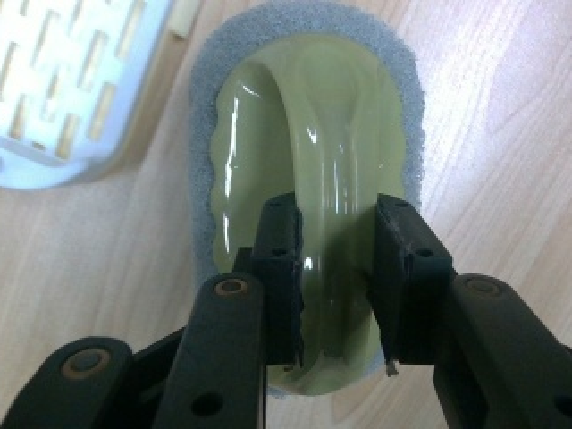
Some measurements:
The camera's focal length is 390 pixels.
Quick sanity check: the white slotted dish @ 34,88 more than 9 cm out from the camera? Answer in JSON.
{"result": true}

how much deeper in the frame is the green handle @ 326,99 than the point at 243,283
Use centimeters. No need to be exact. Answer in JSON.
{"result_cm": 2}

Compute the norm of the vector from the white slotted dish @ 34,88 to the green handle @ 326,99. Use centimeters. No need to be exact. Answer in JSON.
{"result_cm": 11}

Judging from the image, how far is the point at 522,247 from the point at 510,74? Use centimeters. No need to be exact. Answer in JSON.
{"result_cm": 7}

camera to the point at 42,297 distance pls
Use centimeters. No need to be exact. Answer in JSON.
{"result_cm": 17}

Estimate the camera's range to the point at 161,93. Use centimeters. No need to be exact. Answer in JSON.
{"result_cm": 16}

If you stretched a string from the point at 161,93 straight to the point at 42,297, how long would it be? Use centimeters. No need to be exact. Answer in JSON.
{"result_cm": 10}

